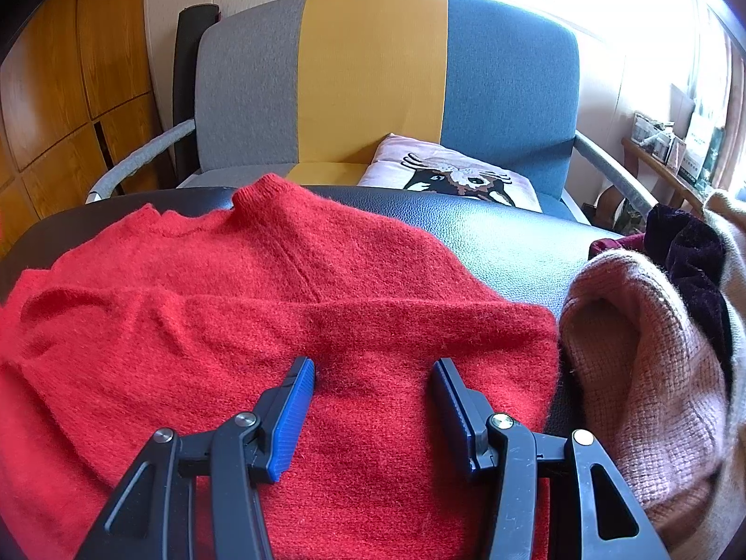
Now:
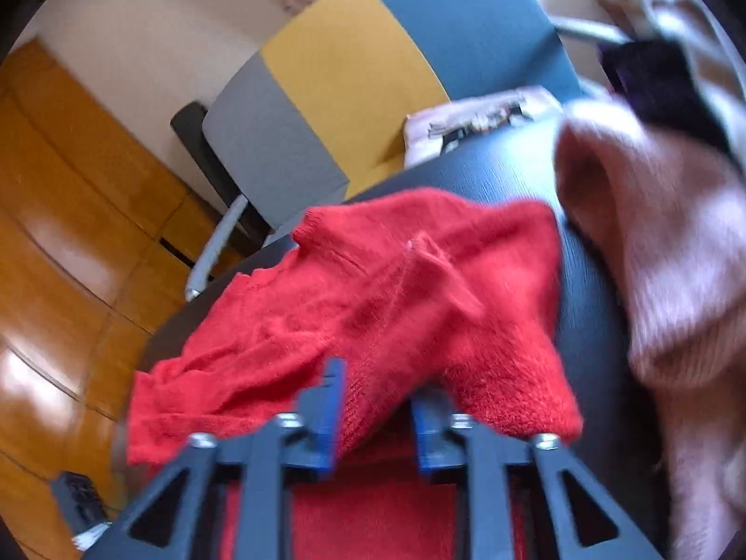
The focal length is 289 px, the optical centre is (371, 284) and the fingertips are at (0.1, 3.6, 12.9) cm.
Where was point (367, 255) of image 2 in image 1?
[324, 272]
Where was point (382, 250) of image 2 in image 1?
[346, 275]
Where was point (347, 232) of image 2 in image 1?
[306, 227]
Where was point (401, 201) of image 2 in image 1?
[388, 226]
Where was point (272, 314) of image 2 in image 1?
[169, 283]
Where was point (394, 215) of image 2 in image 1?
[372, 238]
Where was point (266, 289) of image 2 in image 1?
[171, 242]
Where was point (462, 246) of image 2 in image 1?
[469, 328]
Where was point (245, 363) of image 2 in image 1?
[113, 337]
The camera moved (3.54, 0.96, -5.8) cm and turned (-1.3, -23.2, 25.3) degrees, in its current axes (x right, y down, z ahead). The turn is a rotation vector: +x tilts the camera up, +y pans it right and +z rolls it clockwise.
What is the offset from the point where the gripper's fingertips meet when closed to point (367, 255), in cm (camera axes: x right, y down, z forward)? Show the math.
Match in image 1: (324, 272)
Lens distortion: small
With the camera's turn undone = (324, 272) rotated by (1.3, 23.2, -25.3) degrees = (437, 261)
Disparity in x = 437 − 367 = 70 px
Pixels from centre = 437 − 371 = 66 px
Depth = (focal length × move right − pixels from centre × move ahead) / disparity = (289 × 3.54 − 66 × (-5.8)) / 70 = (1023.06 − (-382.8)) / 70 = 1405.86 / 70 = 20.1 cm
Right of the camera = (x − centre x) × depth / focal length = (367 − 371) × 20.1 / 289 = -0.3 cm
Down from the camera = (y − centre y) × depth / focal length = (255 − 284) × 20.1 / 289 = -2.0 cm
Offset = (right, down, depth) − fingertips = (-0.3, -2.0, 20.1) − (0.1, 3.6, 12.9) = (-0.4, -5.6, 7.2) cm
If I closed now, would that point be between the fingertips? no
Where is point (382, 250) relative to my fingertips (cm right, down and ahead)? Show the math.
Match in image 1: (346, 275)
Lens distortion: small
With the camera's turn undone = (346, 275) rotated by (1.3, 23.2, -25.3) degrees = (459, 254)
Disparity in x = 459 − 382 = 77 px
Pixels from centre = 459 − 371 = 88 px
Depth = (focal length × move right − pixels from centre × move ahead) / disparity = (289 × 3.54 − 88 × (-5.8)) / 77 = (1023.06 − (-510.4)) / 77 = 1533.46 / 77 = 19.9 cm
Right of the camera = (x − centre x) × depth / focal length = (382 − 371) × 19.9 / 289 = 0.8 cm
Down from the camera = (y − centre y) × depth / focal length = (250 − 284) × 19.9 / 289 = -2.3 cm
Offset = (right, down, depth) − fingertips = (0.8, -2.3, 19.9) − (0.1, 3.6, 12.9) = (0.7, -5.9, 7.0) cm
If I closed now, would that point be between the fingertips? no
